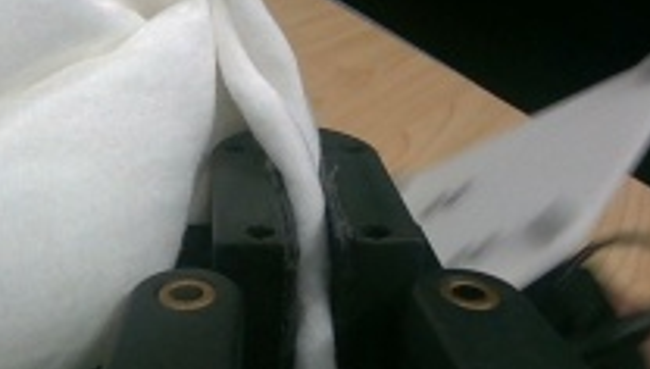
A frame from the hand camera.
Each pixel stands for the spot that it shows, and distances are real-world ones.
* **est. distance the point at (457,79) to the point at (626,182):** 5.5 inches
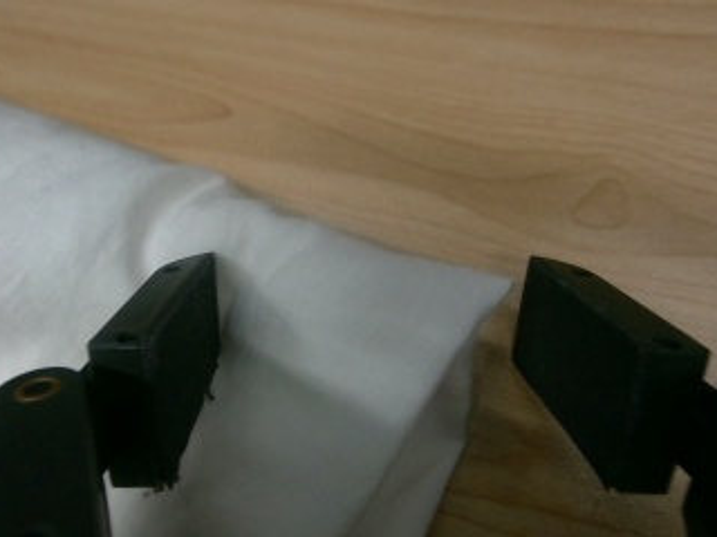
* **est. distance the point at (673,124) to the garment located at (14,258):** 7.5 inches
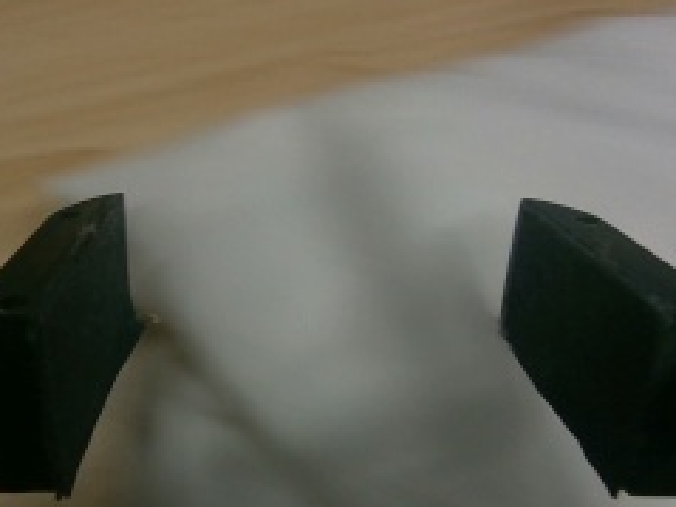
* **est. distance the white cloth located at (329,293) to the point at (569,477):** 2.5 inches
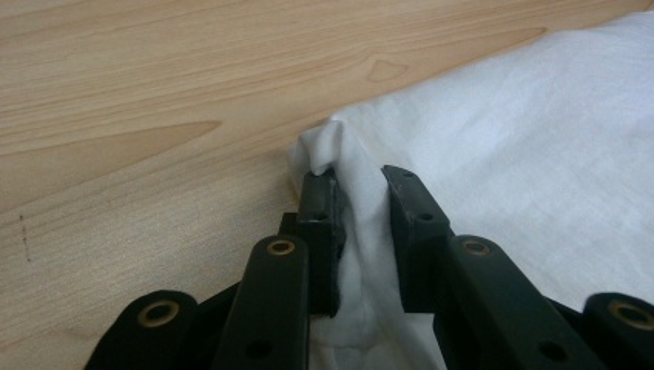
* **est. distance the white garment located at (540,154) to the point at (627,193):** 1.8 inches
